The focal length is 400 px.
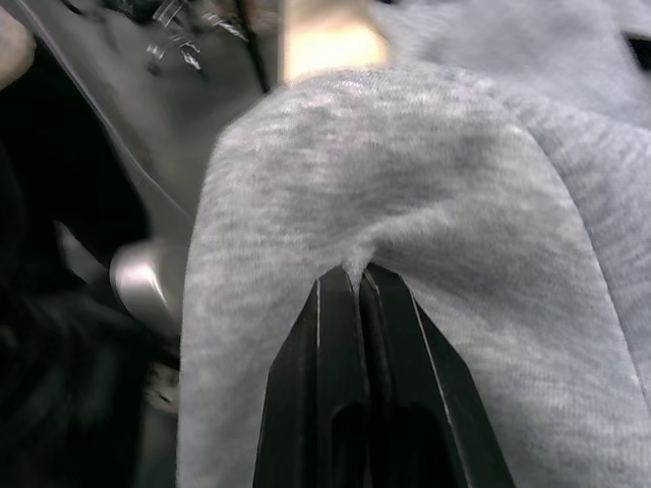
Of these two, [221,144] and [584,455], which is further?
[221,144]

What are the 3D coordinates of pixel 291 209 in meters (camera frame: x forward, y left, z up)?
(0.090, 0.006, 0.008)

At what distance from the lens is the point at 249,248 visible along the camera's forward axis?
89 millimetres

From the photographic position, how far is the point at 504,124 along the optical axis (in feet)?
0.30

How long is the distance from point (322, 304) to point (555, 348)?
5.3 centimetres

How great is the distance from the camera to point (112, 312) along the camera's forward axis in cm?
32.6

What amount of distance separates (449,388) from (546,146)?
0.07m

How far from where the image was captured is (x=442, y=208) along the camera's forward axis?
0.09m

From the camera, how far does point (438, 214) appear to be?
0.294 feet

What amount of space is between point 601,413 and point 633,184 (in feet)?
0.18

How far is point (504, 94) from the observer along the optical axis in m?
0.10

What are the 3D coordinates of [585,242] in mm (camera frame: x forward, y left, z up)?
(88, -59, 0)

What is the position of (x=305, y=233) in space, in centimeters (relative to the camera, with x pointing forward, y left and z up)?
(9.0, 0.3, 0.2)

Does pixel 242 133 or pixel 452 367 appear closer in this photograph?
pixel 452 367

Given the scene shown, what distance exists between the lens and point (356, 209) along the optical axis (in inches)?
3.64

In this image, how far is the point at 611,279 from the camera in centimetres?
9.6

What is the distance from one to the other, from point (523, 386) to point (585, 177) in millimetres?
52

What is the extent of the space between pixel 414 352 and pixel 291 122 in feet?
0.20

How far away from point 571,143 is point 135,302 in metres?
0.32

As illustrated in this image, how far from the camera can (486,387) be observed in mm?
85
